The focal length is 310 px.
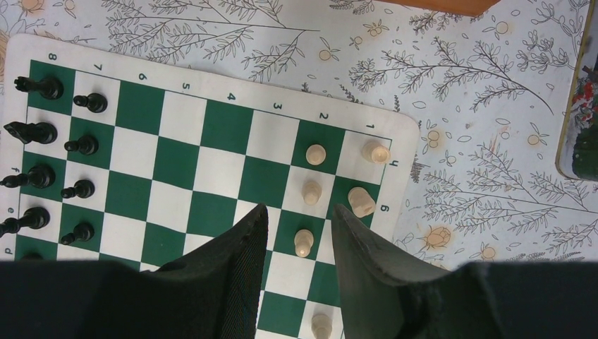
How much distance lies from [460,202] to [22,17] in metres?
0.38

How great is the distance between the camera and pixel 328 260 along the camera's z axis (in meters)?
0.26

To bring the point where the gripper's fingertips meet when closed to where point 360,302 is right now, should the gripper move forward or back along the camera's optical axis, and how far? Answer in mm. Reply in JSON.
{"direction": "back", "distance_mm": 74}

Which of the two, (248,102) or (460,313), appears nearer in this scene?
(460,313)

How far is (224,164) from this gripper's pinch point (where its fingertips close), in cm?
11.8

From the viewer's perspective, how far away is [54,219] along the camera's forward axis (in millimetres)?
259

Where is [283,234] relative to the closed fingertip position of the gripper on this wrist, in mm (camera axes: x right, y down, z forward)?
(-15, 33, 103)

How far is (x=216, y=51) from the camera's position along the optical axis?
0.775 feet

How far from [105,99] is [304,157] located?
0.546ft

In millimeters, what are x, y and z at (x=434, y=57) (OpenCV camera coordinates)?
(101, -88, 231)

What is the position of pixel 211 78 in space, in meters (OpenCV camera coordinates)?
(-0.070, -0.073, 0.236)

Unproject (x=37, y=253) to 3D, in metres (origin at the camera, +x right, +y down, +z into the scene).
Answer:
(-0.231, 0.071, 0.264)

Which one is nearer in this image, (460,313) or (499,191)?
(460,313)

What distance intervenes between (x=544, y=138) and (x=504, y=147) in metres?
0.03

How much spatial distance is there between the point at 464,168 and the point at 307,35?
0.16 metres

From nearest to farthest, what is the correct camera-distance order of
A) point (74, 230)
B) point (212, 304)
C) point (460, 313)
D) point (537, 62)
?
point (460, 313) → point (212, 304) → point (537, 62) → point (74, 230)

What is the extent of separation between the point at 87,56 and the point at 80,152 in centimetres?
7.8

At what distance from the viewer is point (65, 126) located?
0.25 meters

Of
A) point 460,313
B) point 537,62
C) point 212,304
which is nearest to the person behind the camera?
point 460,313

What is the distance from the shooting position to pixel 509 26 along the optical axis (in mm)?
226

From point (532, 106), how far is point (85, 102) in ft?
1.11

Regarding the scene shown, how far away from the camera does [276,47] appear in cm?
23.4

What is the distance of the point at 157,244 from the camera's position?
0.26 meters

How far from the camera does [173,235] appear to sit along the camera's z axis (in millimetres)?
256

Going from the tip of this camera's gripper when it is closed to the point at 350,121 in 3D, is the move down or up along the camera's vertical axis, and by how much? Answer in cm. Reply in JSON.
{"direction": "up", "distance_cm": 5.8}

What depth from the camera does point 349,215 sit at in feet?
0.40
